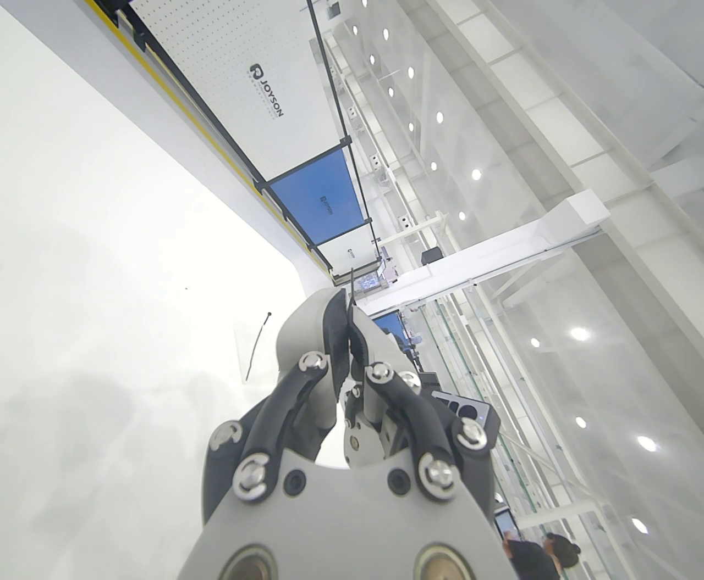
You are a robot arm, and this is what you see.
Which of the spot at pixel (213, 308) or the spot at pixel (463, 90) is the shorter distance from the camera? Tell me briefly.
I'd say the spot at pixel (213, 308).

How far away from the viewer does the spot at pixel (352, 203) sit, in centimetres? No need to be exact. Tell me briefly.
Roughly 230 centimetres.

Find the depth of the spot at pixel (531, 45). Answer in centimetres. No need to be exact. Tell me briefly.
Looks like 235 centimetres.

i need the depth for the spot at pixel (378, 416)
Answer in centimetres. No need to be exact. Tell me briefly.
Roughly 9 centimetres from the viewpoint.

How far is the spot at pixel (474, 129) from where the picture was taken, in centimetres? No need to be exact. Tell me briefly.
322 centimetres.

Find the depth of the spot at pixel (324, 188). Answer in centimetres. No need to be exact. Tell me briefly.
Somewhere near 217 centimetres.

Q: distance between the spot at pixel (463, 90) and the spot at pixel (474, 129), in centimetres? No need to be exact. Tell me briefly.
About 52 centimetres apart.

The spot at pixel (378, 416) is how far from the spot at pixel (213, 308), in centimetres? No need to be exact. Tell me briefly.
Straight line: 30 centimetres.

